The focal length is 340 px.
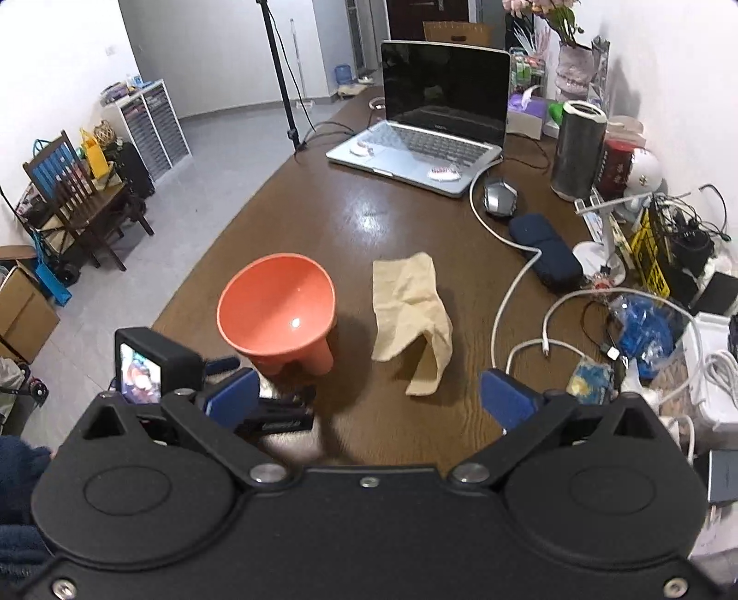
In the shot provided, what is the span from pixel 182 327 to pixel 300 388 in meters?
0.233

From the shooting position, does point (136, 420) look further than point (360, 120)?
No

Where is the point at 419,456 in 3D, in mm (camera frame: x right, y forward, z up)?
(45, 318, -147)

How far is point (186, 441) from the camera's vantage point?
7.3 cm

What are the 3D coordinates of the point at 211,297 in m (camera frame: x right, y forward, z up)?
(-0.253, 0.500, 0.015)

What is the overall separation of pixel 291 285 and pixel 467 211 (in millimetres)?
317

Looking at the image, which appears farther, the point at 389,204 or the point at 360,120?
the point at 360,120

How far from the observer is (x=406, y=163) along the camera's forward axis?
0.645m

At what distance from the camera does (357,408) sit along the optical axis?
14.19 inches

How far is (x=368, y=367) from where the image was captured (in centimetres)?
39.0

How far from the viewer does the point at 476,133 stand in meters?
0.671

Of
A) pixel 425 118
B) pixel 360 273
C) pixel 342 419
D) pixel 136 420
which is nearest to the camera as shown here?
pixel 136 420

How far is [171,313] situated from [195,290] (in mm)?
55

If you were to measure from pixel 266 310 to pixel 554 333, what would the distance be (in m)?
0.352

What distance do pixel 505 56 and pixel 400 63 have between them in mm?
252

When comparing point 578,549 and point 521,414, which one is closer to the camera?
point 578,549

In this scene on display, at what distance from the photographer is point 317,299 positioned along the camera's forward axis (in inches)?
15.60

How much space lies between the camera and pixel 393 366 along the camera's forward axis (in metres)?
0.387

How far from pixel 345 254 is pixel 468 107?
17.43 inches

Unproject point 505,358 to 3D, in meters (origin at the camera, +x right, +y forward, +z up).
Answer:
(0.150, 0.371, -0.059)

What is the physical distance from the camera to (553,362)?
35.8cm

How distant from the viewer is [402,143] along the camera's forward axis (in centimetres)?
70.3

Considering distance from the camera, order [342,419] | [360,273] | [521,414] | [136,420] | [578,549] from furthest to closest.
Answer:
[360,273]
[342,419]
[521,414]
[136,420]
[578,549]
